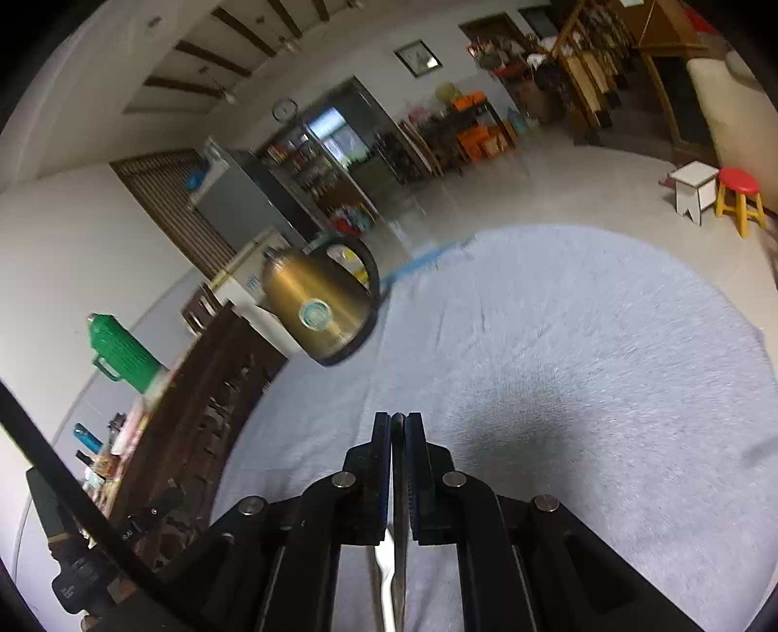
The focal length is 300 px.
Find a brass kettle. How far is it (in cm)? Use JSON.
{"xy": [317, 299], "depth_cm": 48.3}
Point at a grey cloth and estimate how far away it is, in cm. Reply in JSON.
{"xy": [574, 365], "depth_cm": 25.6}
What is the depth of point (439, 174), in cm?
373.4
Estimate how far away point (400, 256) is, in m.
2.468
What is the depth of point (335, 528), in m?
0.062
